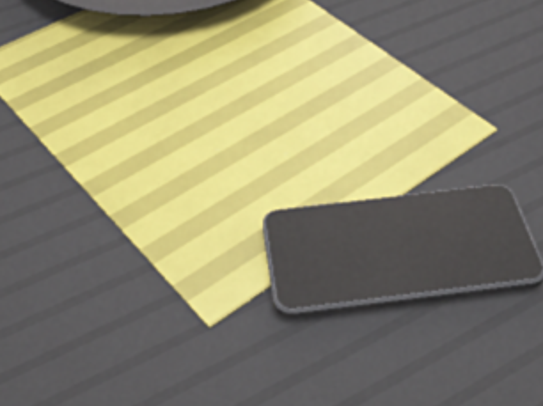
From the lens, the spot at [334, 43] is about 591 mm away.
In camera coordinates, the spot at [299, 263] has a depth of 452 mm.
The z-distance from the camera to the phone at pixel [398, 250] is 456 mm.
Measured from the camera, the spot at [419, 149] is 518 mm away.
